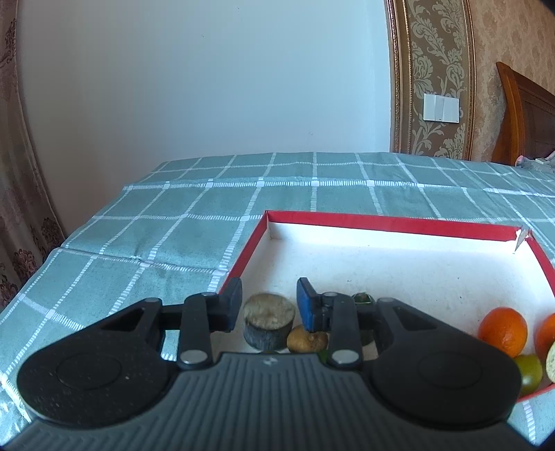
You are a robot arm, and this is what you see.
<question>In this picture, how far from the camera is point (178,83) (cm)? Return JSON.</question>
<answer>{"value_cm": 63.7}</answer>
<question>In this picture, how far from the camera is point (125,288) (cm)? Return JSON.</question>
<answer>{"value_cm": 23.2}</answer>
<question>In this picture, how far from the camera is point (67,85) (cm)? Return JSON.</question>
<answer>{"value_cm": 55.9}</answer>
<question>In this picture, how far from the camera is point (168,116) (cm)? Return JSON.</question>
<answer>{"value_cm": 67.9}</answer>
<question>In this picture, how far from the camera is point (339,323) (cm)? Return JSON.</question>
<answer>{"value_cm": 7.8}</answer>
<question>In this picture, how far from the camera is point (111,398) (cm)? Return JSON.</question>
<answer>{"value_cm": 3.8}</answer>
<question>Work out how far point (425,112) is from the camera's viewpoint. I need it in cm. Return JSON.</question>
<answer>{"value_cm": 66.0}</answer>
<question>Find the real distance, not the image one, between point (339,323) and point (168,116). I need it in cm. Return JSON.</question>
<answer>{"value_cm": 76.2}</answer>
